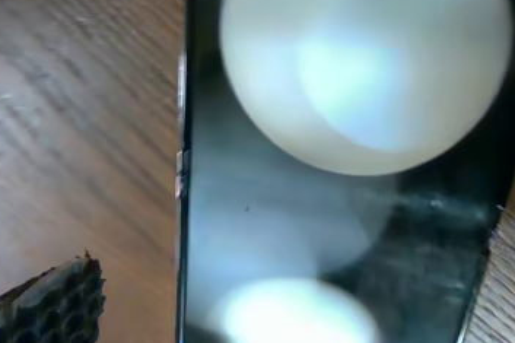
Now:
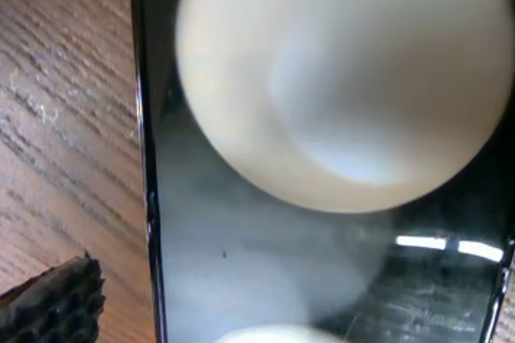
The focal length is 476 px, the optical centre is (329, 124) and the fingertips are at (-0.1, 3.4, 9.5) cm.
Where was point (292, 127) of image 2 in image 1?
[317, 98]
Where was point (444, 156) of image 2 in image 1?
[446, 128]
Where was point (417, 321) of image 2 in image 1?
[413, 278]
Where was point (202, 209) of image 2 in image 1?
[229, 168]
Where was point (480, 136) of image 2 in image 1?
[477, 111]
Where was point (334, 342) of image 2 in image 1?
[340, 295]
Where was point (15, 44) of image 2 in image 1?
[70, 13]
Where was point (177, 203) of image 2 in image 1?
[207, 162]
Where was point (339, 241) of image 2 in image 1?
[348, 201]
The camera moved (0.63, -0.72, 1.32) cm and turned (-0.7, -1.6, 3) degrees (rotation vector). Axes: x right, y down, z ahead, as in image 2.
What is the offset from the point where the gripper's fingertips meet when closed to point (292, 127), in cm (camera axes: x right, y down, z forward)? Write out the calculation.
In image 1: (317, 98)
Lens distortion: small
Corrected for the turn = (317, 98) rotated by (0.7, 1.6, -3) degrees = (329, 92)
Parallax in x = 329 - 292 = 37 px
Pixels from centre = 329 - 329 = 0 px
Depth = (focal length * move right - pixels from centre * move ahead) / parallax = (476 * 0.63 - 0 * 1.32) / 37 = (299.88 - 0) / 37 = 299.88 / 37 = 8.1 cm
Right of the camera = (x - centre x) * depth / focal length = (292 - 329) * 8.1 / 476 = -0.6 cm
Down from the camera = (y - centre y) * depth / focal length = (127 - 124) * 8.1 / 476 = 0.1 cm
From the fingertips = (right, down, depth) - fingertips = (-0.6, 0.1, 8.1) - (-0.1, 3.4, 9.5) = (-0.5, -3.3, -1.4) cm
Between the fingers? no
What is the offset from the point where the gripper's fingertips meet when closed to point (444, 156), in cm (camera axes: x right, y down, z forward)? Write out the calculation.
In image 1: (446, 128)
Lens distortion: small
Corrected for the turn = (446, 128) rotated by (0.7, 1.6, -3) degrees = (460, 116)
Parallax in y = 116 - 156 = -40 px
Pixels from centre = 116 - 124 = -8 px
Depth = (focal length * move down - pixels from centre * move ahead) / parallax = (476 * (-0.72) - (-8) * 1.32) / (-40) = (-342.72 - (-10.56)) / (-40) = -332.16 / (-40) = 8.3 cm
Right of the camera = (x - centre x) * depth / focal length = (444 - 329) * 8.3 / 476 = 2.0 cm
Down from the camera = (y - centre y) * depth / focal length = (156 - 124) * 8.3 / 476 = 0.6 cm
From the fingertips = (right, down, depth) - fingertips = (2.0, 0.6, 8.3) - (-0.1, 3.4, 9.5) = (2.1, -2.8, -1.2) cm
Between the fingers? no
